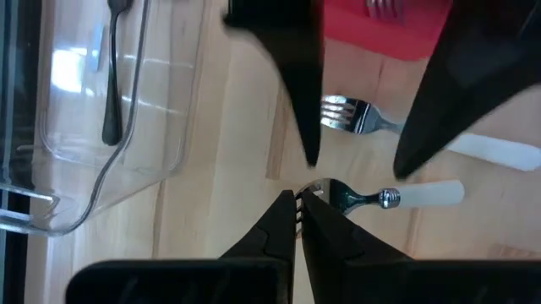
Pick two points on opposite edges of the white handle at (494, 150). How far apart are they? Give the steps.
Actual size ≈ 1.6 cm
Endpoints: (492, 162), (497, 140)
Size in pixels = sqrt((497 - 492)^2 + (162 - 140)^2) = 23 px
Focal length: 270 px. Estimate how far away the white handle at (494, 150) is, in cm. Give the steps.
Distance from the camera = focal length * actual size / size in pixels = 270 * 1.6 / 23 = 18.8 cm
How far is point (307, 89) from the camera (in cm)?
9.7
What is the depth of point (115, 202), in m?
0.251
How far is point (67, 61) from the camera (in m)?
0.246
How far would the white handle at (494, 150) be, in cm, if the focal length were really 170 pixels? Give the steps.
Distance from the camera = focal length * actual size / size in pixels = 170 * 1.6 / 23 = 11.8 cm
